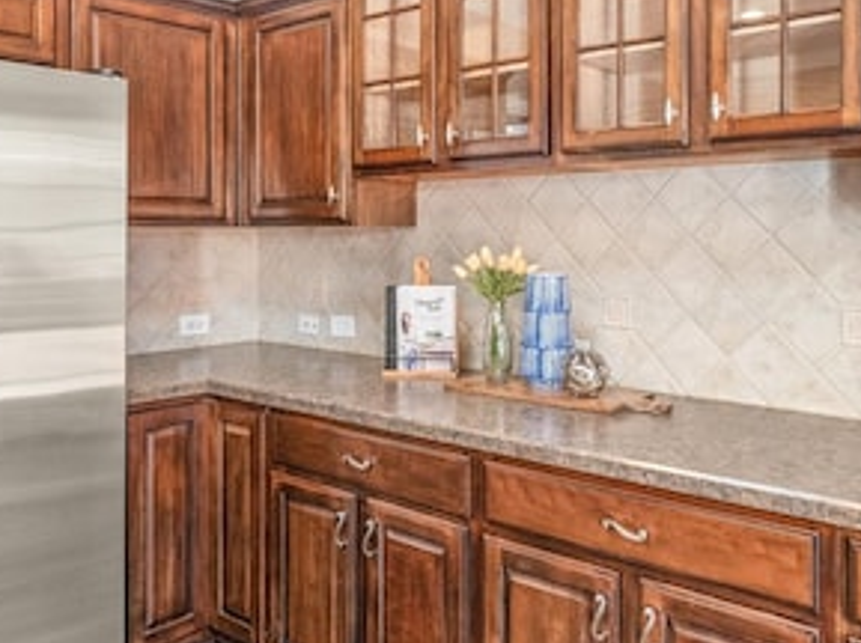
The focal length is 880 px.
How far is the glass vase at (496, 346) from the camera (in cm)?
274.2
